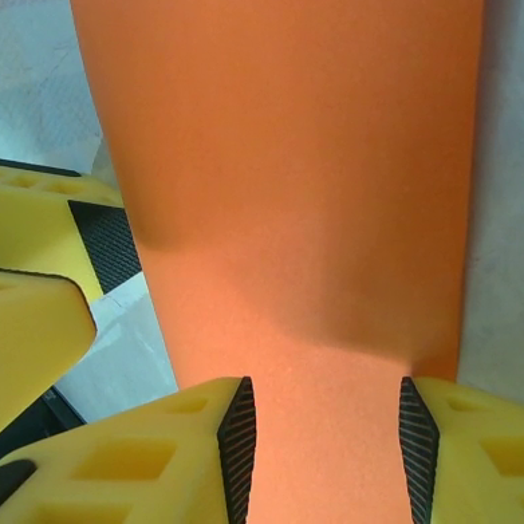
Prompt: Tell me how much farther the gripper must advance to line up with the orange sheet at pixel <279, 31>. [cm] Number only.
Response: 1.4

